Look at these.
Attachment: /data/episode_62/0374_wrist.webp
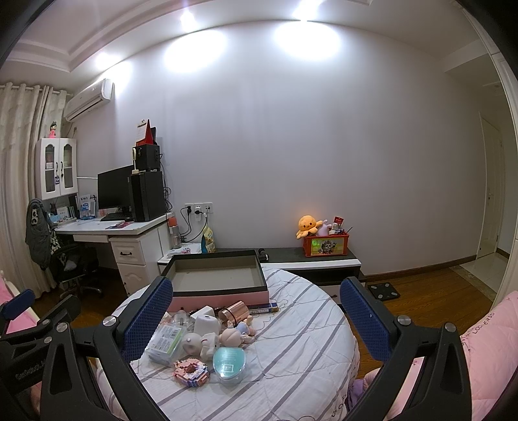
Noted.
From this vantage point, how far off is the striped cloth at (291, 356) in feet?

0.9 ft.

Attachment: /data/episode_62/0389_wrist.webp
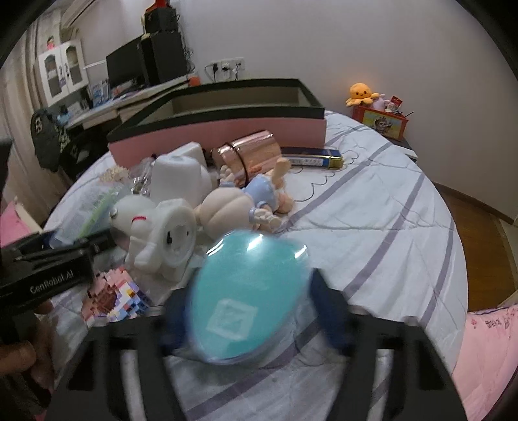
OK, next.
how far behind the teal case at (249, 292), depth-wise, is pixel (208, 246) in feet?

0.2 ft.

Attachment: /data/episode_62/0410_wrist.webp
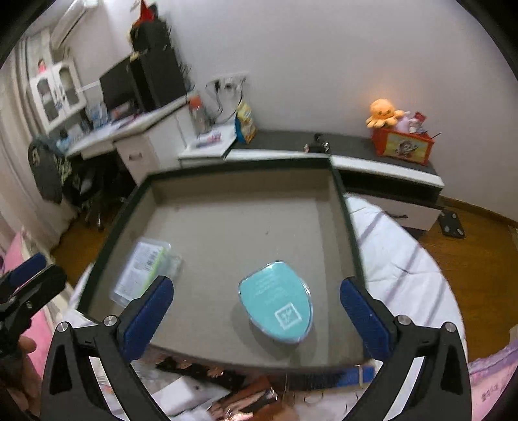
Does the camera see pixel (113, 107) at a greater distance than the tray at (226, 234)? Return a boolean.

True

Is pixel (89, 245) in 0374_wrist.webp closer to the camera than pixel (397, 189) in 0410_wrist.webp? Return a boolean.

False

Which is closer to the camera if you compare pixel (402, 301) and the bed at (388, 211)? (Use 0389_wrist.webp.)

Pixel (402, 301).

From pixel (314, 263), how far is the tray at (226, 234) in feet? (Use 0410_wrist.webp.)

0.4 ft.

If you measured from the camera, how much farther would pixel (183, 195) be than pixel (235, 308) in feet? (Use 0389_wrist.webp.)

0.2 ft.

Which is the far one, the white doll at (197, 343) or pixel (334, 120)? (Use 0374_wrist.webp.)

Pixel (334, 120).

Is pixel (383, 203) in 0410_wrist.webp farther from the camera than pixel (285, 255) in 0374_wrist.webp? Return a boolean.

False

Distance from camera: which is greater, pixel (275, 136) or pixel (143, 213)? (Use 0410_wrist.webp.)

Pixel (275, 136).

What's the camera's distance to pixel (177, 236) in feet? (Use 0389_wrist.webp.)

0.4 ft.

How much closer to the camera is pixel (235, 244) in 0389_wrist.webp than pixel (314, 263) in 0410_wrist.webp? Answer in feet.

0.3 ft.

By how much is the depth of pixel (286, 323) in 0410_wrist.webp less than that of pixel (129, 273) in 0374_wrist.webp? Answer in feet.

3.6 ft.

